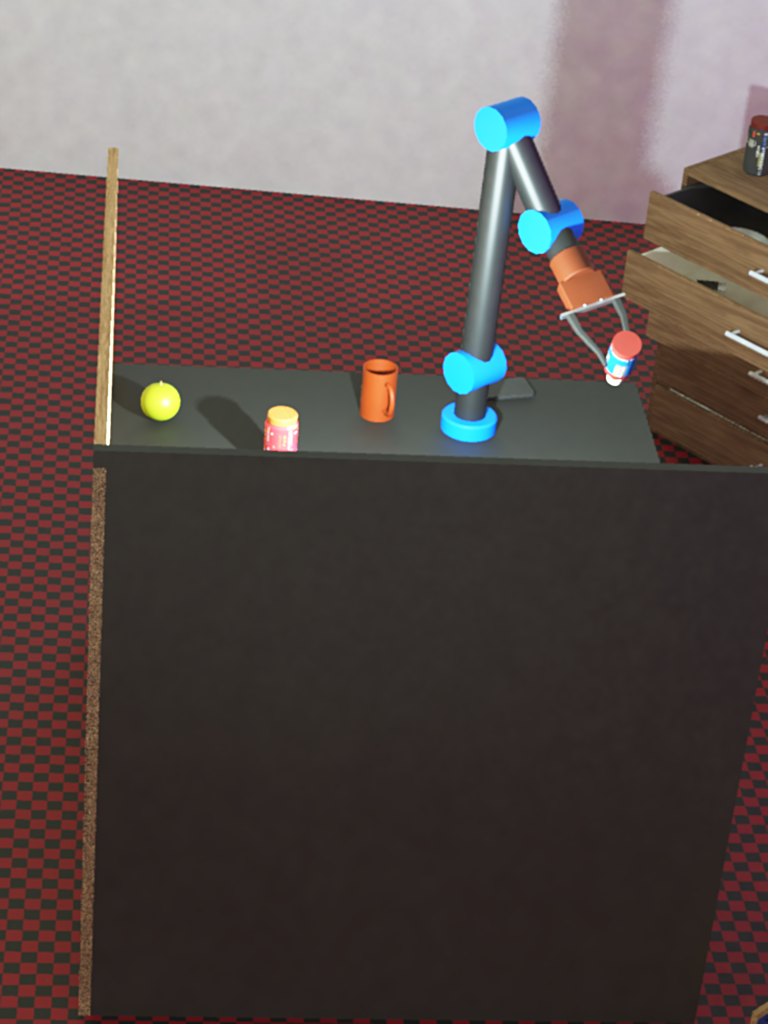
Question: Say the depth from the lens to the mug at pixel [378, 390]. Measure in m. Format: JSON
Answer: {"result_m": 5.21}

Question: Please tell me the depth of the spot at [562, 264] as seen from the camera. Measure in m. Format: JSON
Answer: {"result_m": 4.93}

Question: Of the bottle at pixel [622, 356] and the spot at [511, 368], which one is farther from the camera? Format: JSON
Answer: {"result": "spot at [511, 368]"}

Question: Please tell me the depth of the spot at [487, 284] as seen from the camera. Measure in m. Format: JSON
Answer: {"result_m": 5.05}

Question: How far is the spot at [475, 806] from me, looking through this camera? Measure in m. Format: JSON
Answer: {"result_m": 4.50}

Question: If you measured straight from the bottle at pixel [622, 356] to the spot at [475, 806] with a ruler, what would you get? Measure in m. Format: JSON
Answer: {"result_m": 0.89}

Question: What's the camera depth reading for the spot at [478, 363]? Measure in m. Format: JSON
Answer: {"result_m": 5.14}

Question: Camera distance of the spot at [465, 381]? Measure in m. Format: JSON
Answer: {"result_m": 5.15}

